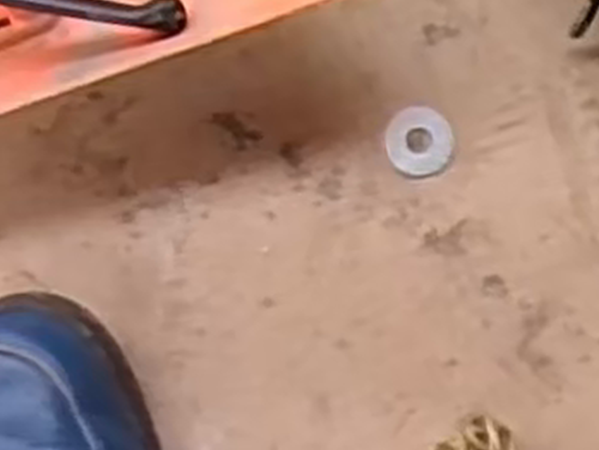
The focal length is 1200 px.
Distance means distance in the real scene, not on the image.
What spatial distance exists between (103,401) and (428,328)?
134 mm

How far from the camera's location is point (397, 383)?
492mm

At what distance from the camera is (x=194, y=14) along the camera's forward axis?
46.6 cm

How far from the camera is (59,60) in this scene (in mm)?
475

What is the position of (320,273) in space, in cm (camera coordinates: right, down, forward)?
(0.8, 2.0, 50.0)

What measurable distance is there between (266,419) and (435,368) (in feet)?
0.234

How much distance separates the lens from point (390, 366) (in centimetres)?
49.2

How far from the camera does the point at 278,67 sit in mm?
498

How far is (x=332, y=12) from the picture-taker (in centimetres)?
49.5

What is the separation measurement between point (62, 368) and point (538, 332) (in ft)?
0.623

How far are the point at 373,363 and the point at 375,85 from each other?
0.371 ft

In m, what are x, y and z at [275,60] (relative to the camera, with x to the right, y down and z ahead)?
(-0.010, -0.067, 0.497)

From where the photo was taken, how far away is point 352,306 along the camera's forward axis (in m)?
0.500

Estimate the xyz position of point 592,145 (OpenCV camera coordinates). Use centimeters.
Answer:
(11.6, -3.2, 49.9)

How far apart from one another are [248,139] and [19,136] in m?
0.097

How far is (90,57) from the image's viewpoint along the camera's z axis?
1.546 feet

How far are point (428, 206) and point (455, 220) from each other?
0.012 m

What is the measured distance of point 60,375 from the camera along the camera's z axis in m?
0.445
